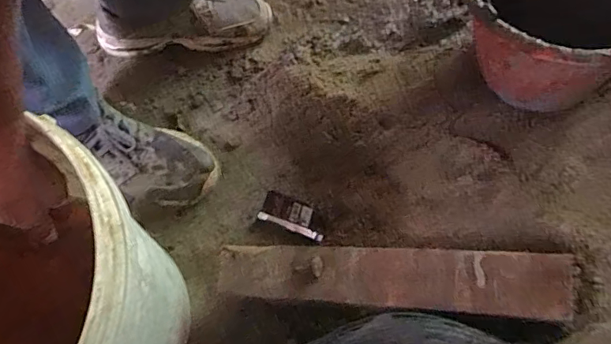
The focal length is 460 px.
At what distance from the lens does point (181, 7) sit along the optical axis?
685 mm

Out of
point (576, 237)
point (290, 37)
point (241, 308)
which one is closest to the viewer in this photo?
point (576, 237)

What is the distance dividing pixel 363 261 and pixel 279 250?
10.0 centimetres

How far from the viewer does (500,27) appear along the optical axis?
557 millimetres

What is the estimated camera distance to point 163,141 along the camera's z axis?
0.656 metres

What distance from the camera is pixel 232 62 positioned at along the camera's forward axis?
78.1cm

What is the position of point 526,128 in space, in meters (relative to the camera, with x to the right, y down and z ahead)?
(0.316, -0.063, 0.665)

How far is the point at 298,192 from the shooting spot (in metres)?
0.693

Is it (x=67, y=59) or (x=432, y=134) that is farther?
(x=432, y=134)

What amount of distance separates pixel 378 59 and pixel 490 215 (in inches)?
12.82

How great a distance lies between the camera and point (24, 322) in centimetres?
58.1

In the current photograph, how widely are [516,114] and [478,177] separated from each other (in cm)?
15.2

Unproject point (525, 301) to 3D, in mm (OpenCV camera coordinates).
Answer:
(201, 118, 425)

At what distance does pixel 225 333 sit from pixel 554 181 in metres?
0.475

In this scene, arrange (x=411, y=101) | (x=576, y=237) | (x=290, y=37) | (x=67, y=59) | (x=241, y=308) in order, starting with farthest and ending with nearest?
(x=290, y=37)
(x=411, y=101)
(x=241, y=308)
(x=67, y=59)
(x=576, y=237)

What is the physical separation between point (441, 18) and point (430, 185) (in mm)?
318

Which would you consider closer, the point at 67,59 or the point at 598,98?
the point at 67,59

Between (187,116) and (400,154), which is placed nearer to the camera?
(400,154)

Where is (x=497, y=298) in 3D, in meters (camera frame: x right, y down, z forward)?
(0.180, 0.119, 0.435)

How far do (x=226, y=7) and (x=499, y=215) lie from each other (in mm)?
525

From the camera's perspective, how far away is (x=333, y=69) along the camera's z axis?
2.462 ft

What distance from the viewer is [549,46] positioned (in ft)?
1.732

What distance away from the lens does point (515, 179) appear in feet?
1.931
